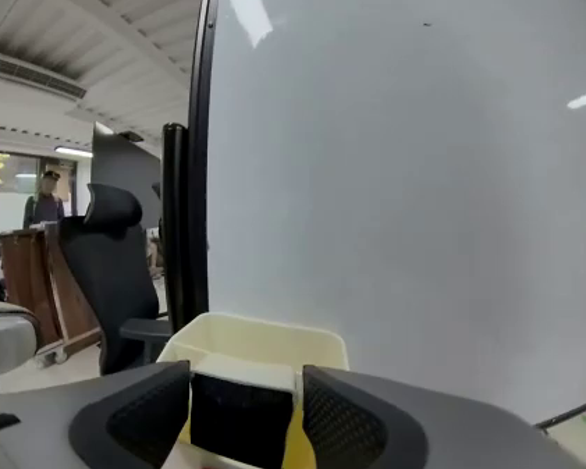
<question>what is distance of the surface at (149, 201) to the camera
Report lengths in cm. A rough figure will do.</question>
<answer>160 cm.</answer>
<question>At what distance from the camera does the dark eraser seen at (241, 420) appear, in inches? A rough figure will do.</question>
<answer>3 in.</answer>
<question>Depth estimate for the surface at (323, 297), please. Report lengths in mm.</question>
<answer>171 mm.</answer>
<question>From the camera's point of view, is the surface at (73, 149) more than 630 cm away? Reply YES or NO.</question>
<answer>NO.</answer>
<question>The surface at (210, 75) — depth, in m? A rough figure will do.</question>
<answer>0.17 m.</answer>
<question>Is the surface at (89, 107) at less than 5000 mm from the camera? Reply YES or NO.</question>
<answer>YES.</answer>
